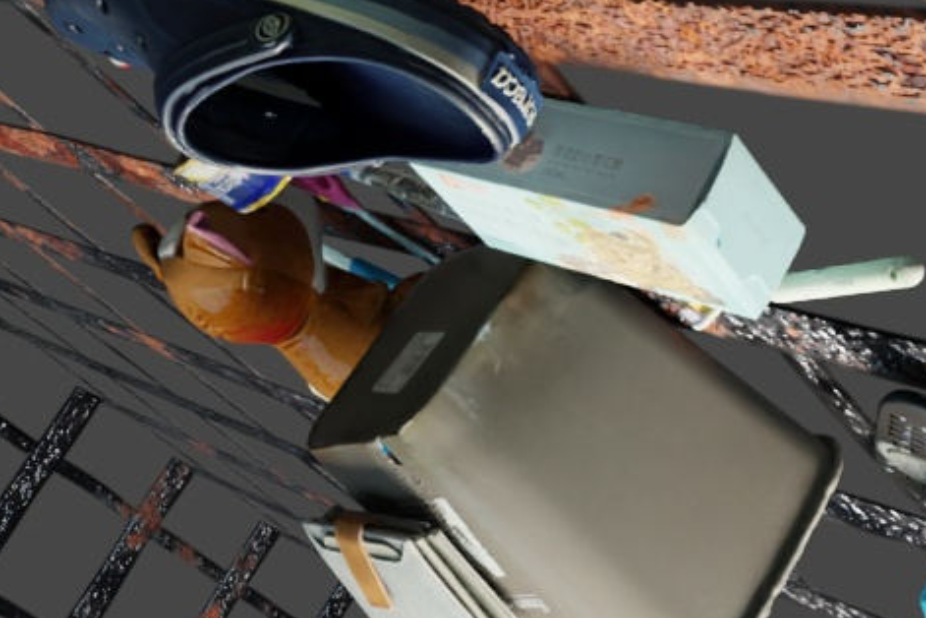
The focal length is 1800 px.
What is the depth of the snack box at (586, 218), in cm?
81.2
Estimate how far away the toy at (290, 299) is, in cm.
116.4
